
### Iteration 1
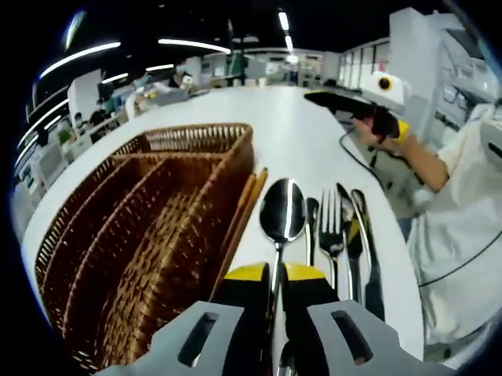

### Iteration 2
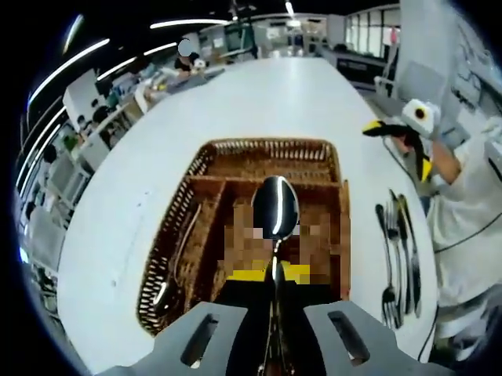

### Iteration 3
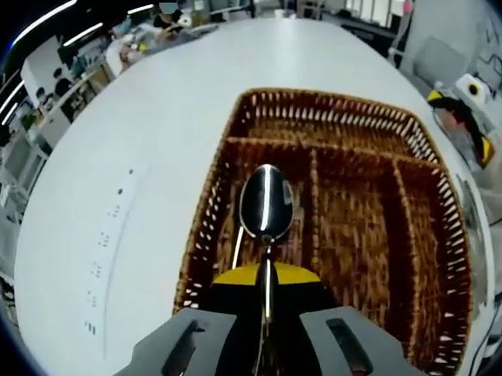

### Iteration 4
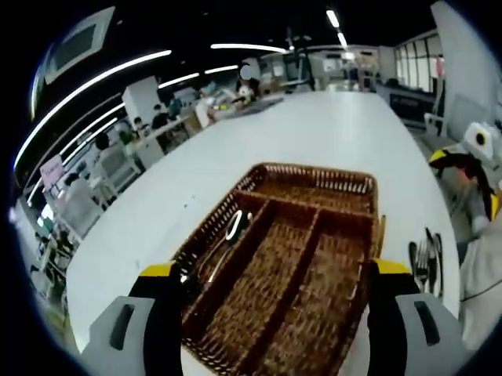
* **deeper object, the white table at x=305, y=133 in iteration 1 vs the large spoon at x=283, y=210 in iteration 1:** white table
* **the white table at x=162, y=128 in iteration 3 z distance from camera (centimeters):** 26.7
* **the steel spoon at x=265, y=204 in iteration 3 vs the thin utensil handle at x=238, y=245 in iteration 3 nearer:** steel spoon
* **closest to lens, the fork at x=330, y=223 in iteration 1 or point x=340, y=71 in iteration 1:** fork at x=330, y=223 in iteration 1
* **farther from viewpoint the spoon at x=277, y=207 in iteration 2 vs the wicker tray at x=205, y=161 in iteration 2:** wicker tray
